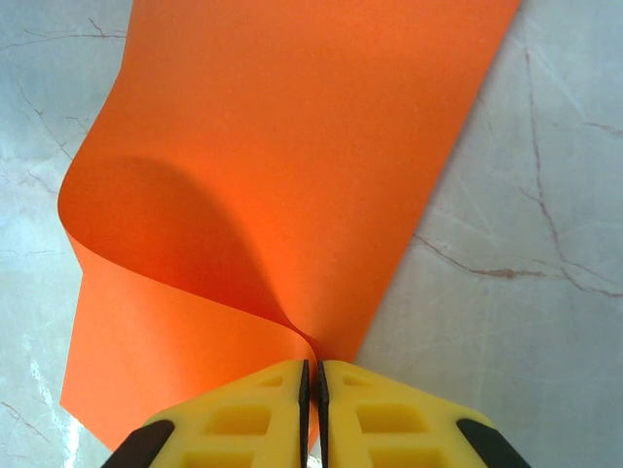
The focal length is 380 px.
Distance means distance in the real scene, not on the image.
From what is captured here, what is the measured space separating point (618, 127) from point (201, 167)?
0.090m

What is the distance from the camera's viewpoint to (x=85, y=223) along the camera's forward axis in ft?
0.413

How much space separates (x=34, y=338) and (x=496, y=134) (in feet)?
0.581

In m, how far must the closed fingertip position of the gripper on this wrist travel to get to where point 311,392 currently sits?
0.006

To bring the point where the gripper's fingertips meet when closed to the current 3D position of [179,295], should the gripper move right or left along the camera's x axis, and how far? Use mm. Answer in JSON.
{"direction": "left", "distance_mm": 39}

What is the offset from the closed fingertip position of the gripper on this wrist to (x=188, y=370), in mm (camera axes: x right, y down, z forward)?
(-37, 5, 21)

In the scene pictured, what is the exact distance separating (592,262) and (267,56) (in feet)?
0.265

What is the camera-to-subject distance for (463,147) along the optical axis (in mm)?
76

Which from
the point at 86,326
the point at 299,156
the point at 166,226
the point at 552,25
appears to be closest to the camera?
the point at 552,25

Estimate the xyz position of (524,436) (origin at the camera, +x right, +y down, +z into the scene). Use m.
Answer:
(0.046, 0.042, 0.080)

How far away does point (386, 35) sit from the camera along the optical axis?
7.8cm

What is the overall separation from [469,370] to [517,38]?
0.220 ft

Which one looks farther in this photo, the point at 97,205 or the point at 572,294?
the point at 97,205

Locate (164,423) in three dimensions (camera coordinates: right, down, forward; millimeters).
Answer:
(-23, 31, 62)

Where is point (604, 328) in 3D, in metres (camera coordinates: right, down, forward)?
(0.056, 0.017, 0.071)

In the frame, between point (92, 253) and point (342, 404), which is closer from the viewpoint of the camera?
point (342, 404)

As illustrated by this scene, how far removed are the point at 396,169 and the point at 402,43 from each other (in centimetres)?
2.5

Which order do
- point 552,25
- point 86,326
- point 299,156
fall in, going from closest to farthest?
point 552,25, point 299,156, point 86,326

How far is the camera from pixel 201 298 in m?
0.108

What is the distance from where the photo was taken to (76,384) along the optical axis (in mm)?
145

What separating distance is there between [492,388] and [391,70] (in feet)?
0.231

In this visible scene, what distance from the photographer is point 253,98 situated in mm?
93

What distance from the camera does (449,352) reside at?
3.30 inches

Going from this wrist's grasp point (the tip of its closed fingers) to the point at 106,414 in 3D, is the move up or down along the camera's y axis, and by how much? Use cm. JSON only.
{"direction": "down", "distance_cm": 3.1}

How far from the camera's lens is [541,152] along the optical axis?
2.79 inches

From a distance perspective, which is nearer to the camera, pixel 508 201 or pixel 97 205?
pixel 508 201

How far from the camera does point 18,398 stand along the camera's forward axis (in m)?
0.165
